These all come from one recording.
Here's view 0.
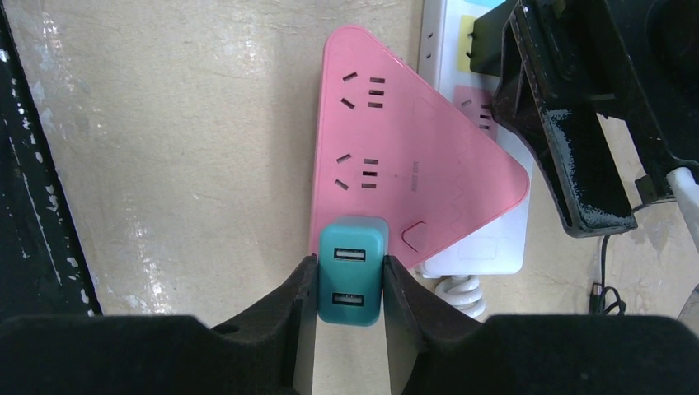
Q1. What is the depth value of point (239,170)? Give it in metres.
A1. 0.216

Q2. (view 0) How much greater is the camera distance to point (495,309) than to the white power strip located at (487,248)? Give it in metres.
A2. 0.043

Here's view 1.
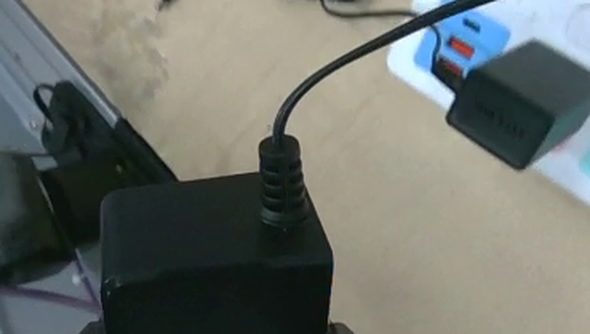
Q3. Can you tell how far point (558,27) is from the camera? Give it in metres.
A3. 0.280

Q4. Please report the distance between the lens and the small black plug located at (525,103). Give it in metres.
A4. 0.244

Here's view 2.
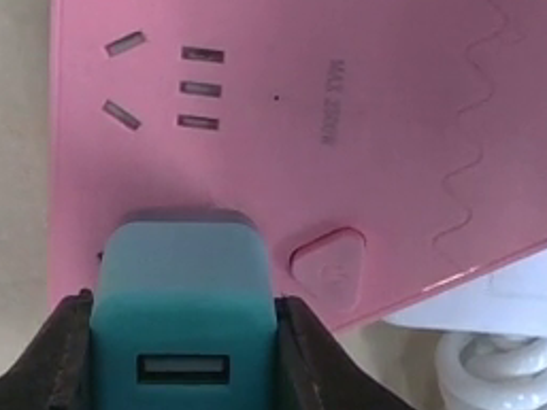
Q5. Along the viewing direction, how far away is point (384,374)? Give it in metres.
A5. 0.255

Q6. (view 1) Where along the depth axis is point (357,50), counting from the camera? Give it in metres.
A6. 0.353

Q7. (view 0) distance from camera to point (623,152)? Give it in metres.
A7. 0.301

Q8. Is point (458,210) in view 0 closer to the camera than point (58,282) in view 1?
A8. Yes.

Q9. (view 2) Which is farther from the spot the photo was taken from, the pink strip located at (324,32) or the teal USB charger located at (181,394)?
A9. pink strip

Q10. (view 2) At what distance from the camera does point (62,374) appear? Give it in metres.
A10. 0.102

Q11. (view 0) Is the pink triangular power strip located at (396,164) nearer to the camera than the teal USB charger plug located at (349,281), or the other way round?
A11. teal USB charger plug

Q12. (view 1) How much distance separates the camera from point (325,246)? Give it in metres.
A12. 0.132

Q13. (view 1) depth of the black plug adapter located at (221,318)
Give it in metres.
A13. 0.133

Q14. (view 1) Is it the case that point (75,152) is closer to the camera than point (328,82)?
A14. No.

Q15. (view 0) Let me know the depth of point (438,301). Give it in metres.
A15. 0.093

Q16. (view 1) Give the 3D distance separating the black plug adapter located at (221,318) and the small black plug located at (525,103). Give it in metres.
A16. 0.153

